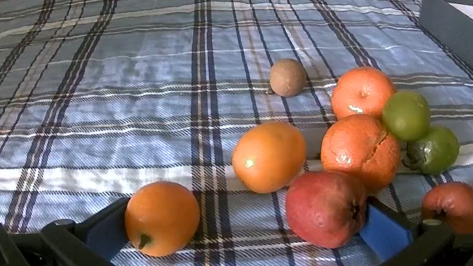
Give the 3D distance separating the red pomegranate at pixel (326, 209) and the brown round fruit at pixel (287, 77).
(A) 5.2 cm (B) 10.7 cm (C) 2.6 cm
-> (B) 10.7 cm
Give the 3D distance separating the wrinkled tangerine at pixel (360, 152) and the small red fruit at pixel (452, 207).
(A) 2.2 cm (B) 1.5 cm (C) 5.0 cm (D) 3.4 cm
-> (C) 5.0 cm
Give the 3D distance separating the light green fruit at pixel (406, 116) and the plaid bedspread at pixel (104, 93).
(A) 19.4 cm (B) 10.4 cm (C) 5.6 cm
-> (A) 19.4 cm
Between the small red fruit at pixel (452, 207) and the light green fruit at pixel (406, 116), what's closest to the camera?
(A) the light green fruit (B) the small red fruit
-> (B) the small red fruit
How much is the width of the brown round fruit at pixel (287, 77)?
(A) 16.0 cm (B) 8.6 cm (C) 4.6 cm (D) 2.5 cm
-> (D) 2.5 cm
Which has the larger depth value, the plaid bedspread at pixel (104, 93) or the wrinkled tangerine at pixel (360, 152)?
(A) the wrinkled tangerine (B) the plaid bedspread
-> (B) the plaid bedspread
